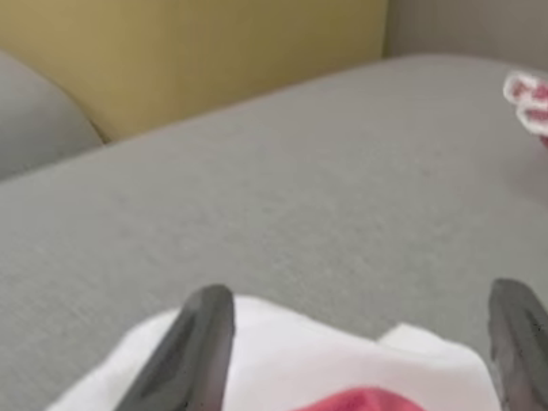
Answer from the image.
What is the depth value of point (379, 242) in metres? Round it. 0.30 m.
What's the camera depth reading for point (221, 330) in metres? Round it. 0.10 m.
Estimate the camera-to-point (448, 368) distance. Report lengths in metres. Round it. 0.18 m.
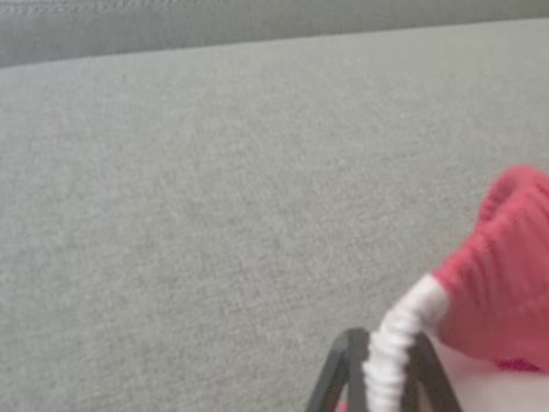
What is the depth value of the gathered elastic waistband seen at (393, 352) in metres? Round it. 0.08 m.
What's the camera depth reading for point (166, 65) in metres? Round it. 0.32 m.
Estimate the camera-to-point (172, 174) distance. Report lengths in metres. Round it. 0.24 m.
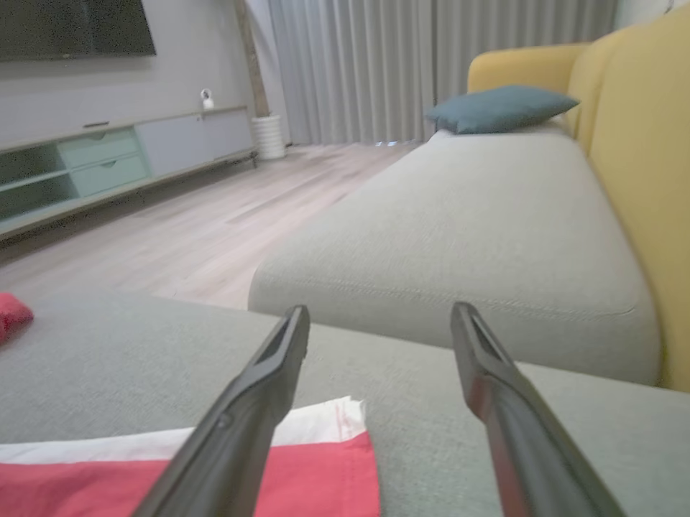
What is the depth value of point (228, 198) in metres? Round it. 2.38 m.
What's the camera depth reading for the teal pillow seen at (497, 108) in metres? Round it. 1.34 m.
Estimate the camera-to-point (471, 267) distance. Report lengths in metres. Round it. 0.43 m.
